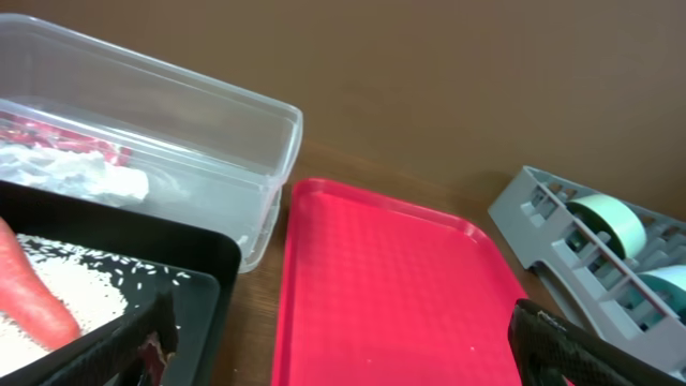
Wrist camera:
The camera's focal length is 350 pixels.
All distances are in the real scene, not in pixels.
what is distance between the point at 38,344 and the point at 148,234
Tell me briefly.
Answer:
About 9.5 centimetres.
Now find how far the point at 409,252 is from the point at 408,366. Tell me briefly.
Answer:
Close to 16.3 centimetres.
Between the point at 145,359 and the point at 426,151, what's the distance? Tell me briefly.
Answer:
About 59.8 centimetres, straight-line.
